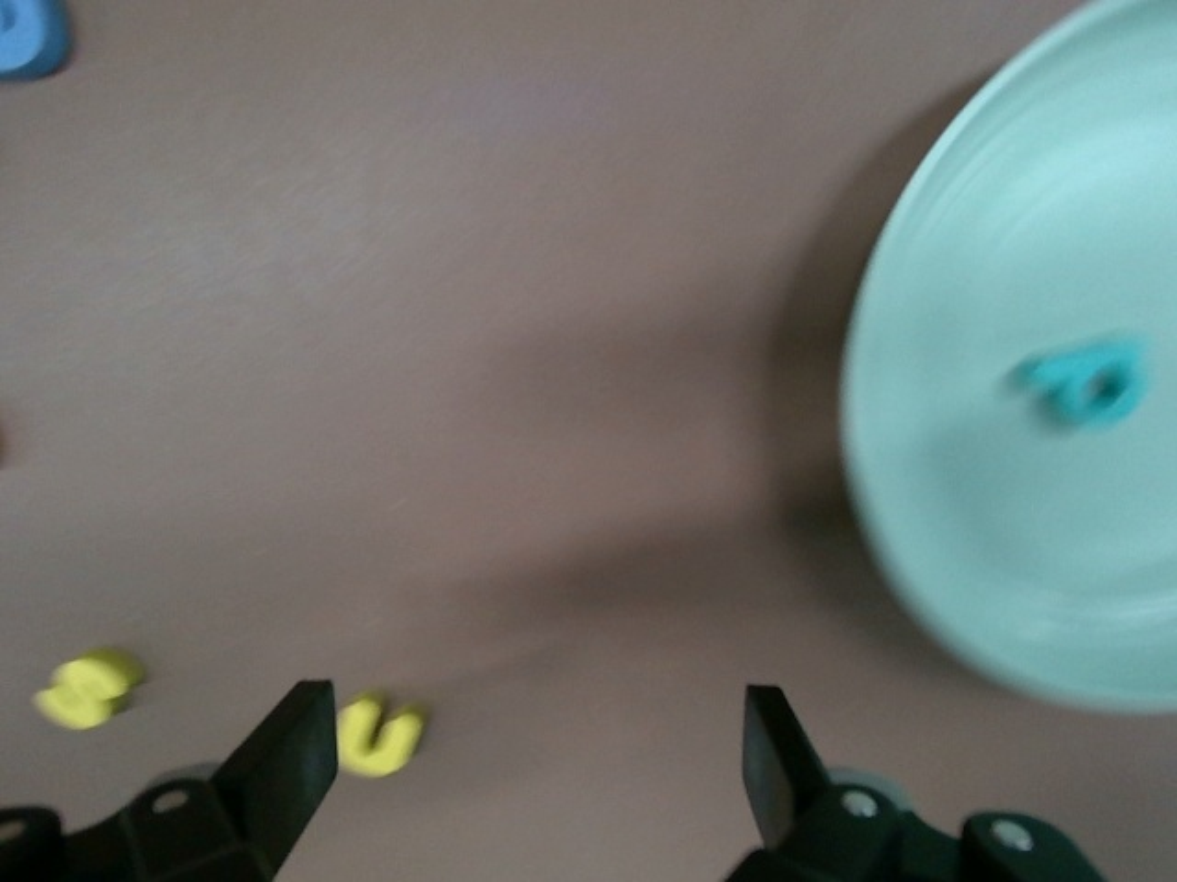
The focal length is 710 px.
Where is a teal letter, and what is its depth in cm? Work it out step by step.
Location: (1085, 386)
Edges: (1072, 348), (1090, 423)
Apparent span = sqrt((1090 - 1072)^2 + (423 - 348)^2) = 77 px
Physical span ≈ 2.3 cm
Distance = focal length * physical span / apparent span = 710 * 2.3 / 77 = 21.2 cm
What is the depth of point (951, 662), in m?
0.235
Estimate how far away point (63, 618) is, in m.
0.227
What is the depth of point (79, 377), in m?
0.211
